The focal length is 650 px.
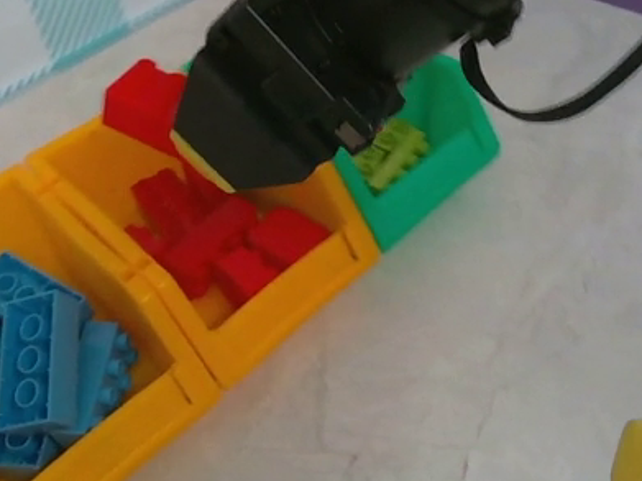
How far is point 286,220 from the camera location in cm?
39.1

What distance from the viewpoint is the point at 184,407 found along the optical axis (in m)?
0.32

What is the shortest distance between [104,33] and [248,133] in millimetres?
468

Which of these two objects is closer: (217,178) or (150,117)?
(217,178)

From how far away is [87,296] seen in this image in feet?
1.27

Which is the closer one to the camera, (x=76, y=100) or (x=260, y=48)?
(x=260, y=48)

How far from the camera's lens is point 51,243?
1.256 feet

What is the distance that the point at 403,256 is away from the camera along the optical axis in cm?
41.3

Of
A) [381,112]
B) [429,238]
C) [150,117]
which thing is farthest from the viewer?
[429,238]

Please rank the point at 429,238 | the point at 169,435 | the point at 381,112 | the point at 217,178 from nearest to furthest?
1. the point at 381,112
2. the point at 217,178
3. the point at 169,435
4. the point at 429,238

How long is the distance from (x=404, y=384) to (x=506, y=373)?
56mm

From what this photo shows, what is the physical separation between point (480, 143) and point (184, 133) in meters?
0.24

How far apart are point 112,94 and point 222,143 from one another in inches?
2.84

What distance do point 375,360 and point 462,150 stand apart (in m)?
0.15

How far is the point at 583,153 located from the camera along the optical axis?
0.47 m

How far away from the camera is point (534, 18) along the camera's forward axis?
23.09 inches

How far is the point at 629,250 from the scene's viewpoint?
1.345 feet

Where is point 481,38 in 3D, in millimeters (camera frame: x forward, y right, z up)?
(214, 53, 67)

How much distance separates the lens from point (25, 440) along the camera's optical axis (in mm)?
318

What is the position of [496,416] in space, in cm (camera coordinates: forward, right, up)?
(34.2, 9.1, -9.1)

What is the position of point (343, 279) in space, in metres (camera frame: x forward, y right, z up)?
(0.365, 0.013, -0.022)

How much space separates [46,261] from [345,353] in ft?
0.63

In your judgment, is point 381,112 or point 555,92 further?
point 555,92
